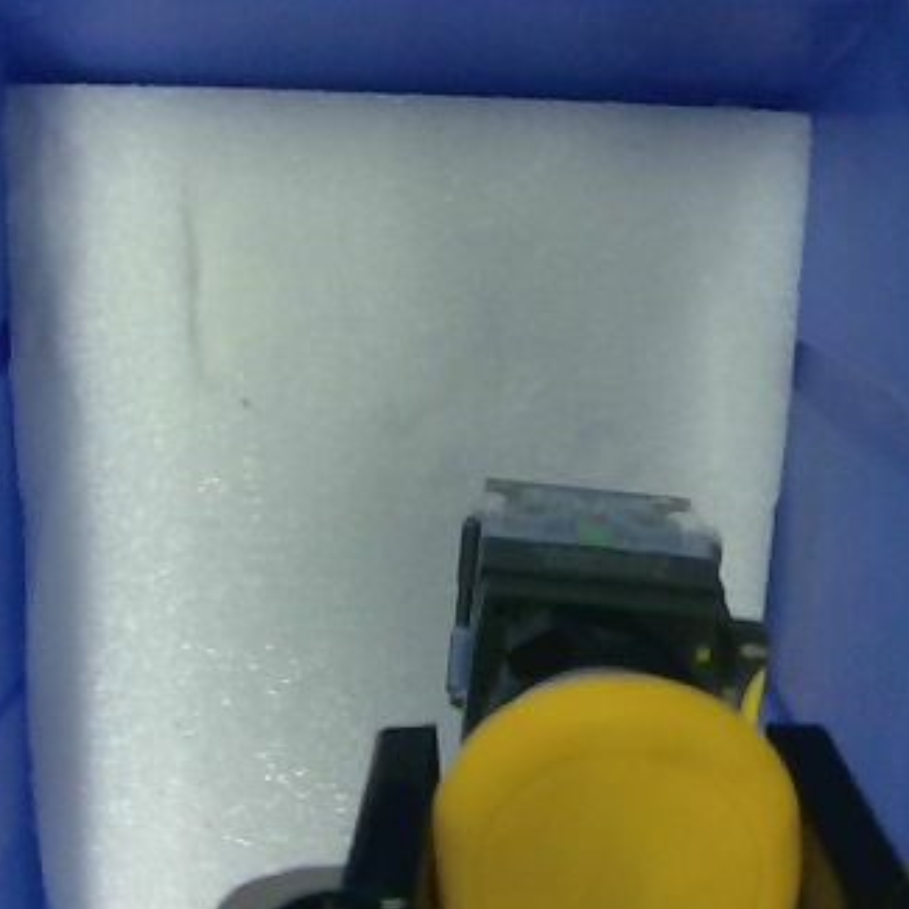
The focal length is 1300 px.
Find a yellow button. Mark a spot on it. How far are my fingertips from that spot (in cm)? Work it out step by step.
Where the fingertips would meet: at (597, 805), depth ≈ 16.0 cm
Yellow button: at (616, 818), depth ≈ 12.3 cm
Forward = object depth - fingertip depth = 12.3 - 16.0 = -3.7 cm
Right of the fingertips ≈ -0.1 cm
Down from the fingertips ≈ -1.2 cm
Straight-line distance = sqrt(forward^2 + right^2 + down^2) = sqrt((-3.7)^2 + (-0.1)^2 + (-1.2)^2) = 3.9 cm
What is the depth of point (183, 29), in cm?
25.3
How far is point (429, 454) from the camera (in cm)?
28.9
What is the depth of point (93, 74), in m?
0.27
